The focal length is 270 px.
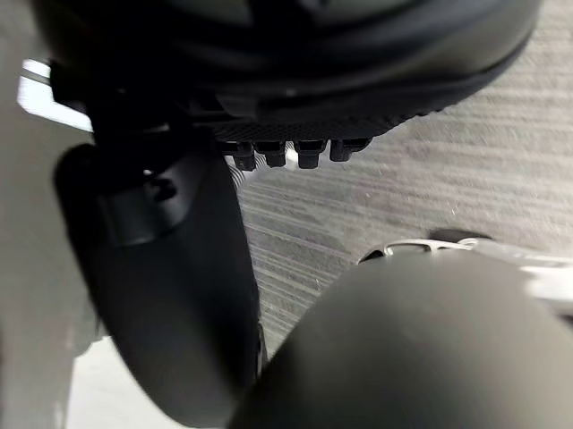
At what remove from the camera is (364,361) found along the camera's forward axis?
76mm

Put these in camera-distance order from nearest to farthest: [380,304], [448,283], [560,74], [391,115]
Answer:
[391,115]
[380,304]
[448,283]
[560,74]

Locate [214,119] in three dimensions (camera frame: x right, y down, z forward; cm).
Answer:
(-1.8, -2.3, 6.2)

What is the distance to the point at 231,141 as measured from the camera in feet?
0.249

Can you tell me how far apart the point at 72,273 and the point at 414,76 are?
0.831 ft

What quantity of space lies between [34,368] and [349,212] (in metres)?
0.561

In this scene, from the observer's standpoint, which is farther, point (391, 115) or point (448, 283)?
point (448, 283)

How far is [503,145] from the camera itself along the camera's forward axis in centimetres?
49.3

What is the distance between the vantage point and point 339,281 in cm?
11.4

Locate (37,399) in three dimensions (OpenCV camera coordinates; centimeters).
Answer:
(-22.7, 16.3, 23.3)

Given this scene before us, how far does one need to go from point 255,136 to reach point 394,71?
0.036 m

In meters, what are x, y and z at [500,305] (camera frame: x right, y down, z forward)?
(0.095, 0.039, 0.122)

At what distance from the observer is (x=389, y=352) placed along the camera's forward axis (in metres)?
0.079

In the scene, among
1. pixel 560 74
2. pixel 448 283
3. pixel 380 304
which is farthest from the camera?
pixel 560 74

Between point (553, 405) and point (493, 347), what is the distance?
21 millimetres

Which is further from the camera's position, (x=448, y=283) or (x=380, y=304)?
(x=448, y=283)

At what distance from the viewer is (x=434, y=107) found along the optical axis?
0.251ft

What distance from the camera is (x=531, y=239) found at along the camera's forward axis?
18.62 inches

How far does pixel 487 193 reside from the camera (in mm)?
504

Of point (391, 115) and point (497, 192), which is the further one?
point (497, 192)

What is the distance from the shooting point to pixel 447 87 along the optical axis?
0.069m

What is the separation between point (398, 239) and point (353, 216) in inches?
4.29

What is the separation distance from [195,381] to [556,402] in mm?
99
